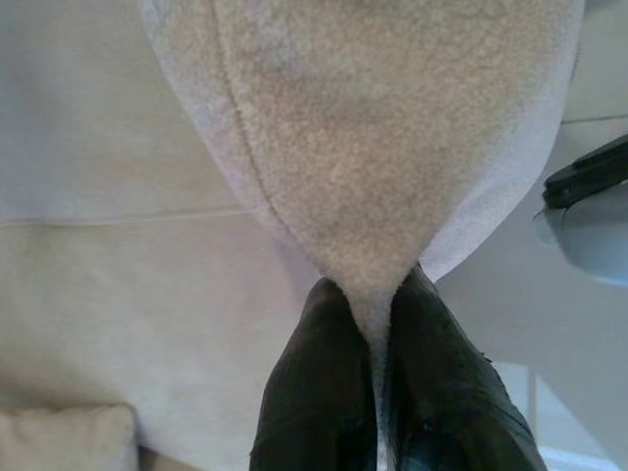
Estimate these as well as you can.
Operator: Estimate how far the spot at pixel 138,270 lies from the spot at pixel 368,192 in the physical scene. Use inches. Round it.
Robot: ~13 inches
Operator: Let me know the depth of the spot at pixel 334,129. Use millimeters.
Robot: Somewhere near 63 millimeters.
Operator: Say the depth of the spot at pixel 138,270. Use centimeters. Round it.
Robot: 36 centimeters.
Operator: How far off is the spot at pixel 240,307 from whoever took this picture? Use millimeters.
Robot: Maybe 329 millimeters.
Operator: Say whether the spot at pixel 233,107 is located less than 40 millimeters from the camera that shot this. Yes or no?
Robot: no
